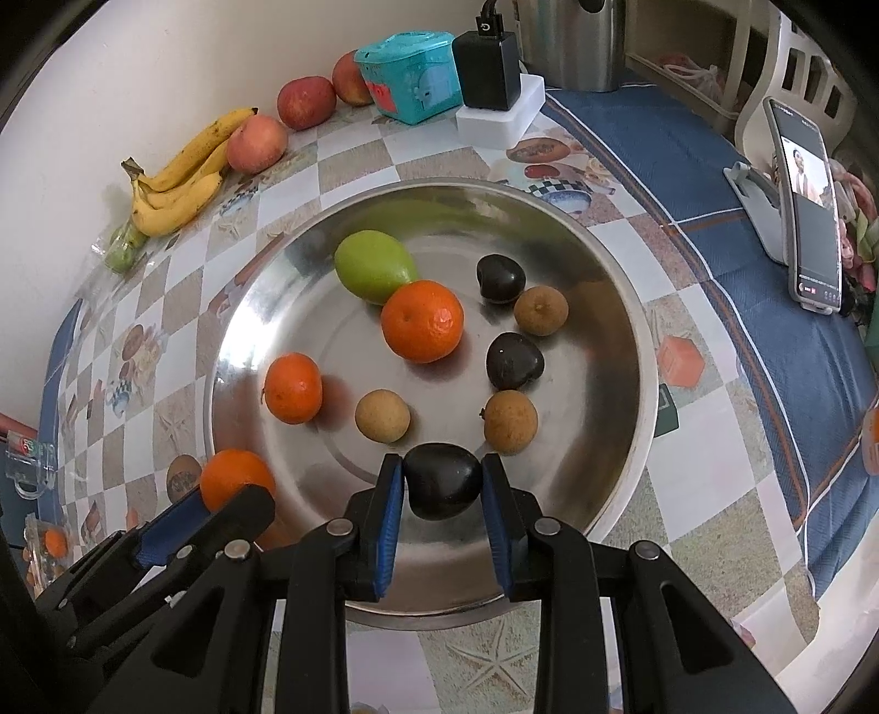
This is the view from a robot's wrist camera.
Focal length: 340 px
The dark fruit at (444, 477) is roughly 2.6 centimeters across.
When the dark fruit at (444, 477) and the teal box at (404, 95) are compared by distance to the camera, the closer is the dark fruit.
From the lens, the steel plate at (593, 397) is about 14.8 centimeters away.
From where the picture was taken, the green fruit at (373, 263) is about 16.8 centimeters away.
